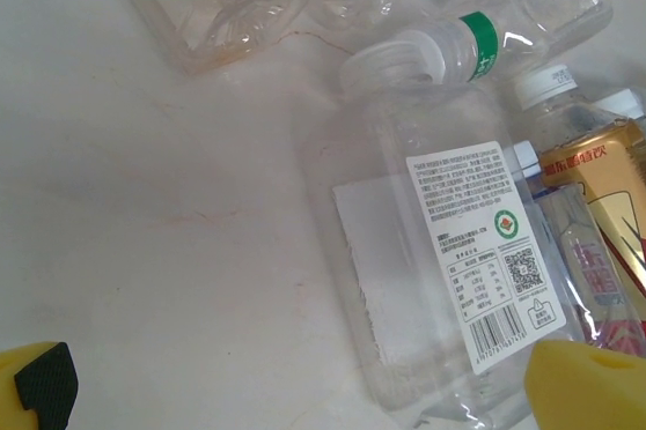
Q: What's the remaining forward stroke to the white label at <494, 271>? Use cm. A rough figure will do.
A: approx. 8 centimeters
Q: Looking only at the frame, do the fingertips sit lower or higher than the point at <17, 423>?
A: higher
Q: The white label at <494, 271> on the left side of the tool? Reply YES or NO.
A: NO
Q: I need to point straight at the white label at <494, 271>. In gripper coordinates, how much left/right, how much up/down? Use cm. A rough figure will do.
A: right 8 centimeters and down 4 centimeters
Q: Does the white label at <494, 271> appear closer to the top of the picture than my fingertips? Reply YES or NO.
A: YES
